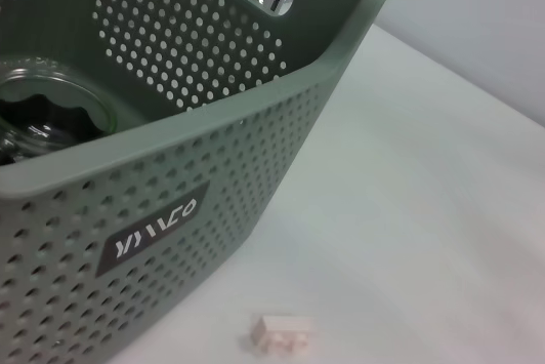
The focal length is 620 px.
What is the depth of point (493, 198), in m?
0.598
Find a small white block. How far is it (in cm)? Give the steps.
Pixel: (280, 333)
Edge pixels: (250, 333), (309, 337)
Size in pixels = √((309 − 250)² + (337 − 333)²) = 59 px
Actual size ≈ 3.4 cm
Distance = focal length × actual size / size in pixels = 620 × 3.4 / 59 = 35.7 cm
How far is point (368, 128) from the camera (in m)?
0.616
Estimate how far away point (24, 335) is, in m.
0.209
